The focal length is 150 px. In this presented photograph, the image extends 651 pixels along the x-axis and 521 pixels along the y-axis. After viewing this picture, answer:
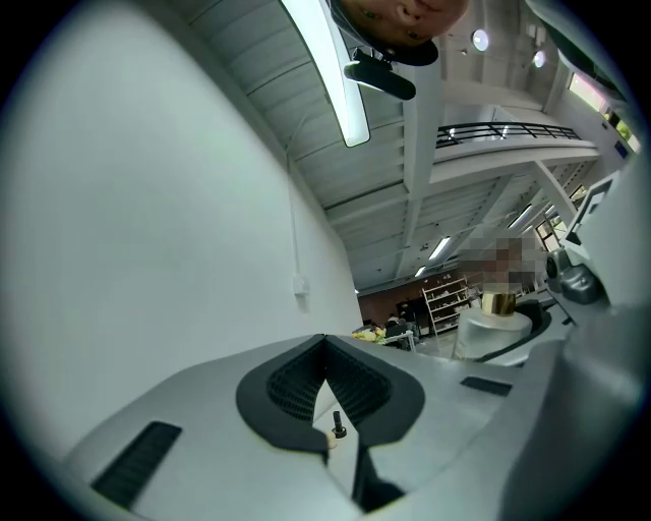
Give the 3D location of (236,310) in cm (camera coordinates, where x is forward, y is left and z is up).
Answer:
(35.2, 22.8, -13.2)

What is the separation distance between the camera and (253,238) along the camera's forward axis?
50.7 centimetres

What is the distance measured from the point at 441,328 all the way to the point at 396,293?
213.6cm

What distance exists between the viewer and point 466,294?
12.437ft

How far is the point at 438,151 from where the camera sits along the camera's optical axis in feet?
4.837

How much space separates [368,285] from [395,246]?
151.3 centimetres

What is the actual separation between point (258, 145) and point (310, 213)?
2.295 feet

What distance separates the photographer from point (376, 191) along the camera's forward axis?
1.857 meters

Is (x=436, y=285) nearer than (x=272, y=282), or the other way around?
(x=272, y=282)

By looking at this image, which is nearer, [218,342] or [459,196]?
[218,342]

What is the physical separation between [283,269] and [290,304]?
15.2 cm

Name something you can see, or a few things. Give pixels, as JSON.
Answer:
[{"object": "bottle", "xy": [491, 324]}]

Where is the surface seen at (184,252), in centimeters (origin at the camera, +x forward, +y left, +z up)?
(26.0, 30.0, 1.5)

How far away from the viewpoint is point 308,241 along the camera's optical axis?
1.043 m

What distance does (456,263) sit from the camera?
4.031 meters

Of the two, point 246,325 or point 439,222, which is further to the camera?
point 439,222

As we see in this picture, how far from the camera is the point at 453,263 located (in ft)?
13.264

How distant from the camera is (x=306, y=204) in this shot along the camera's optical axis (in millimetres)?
1281
